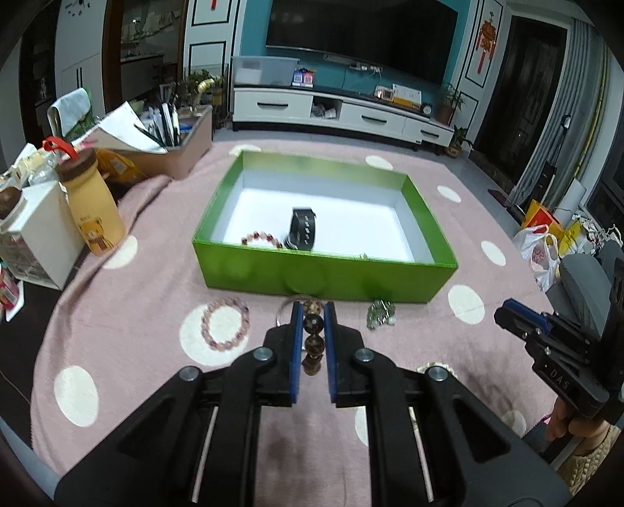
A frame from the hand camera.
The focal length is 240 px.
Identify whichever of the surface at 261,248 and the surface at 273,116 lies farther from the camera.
surface at 273,116
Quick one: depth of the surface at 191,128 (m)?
0.42
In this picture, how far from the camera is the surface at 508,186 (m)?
1.90
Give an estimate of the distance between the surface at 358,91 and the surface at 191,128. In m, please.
1.95
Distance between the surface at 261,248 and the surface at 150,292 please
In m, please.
0.15
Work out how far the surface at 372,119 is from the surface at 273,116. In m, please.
0.82
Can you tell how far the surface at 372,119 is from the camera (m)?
1.76
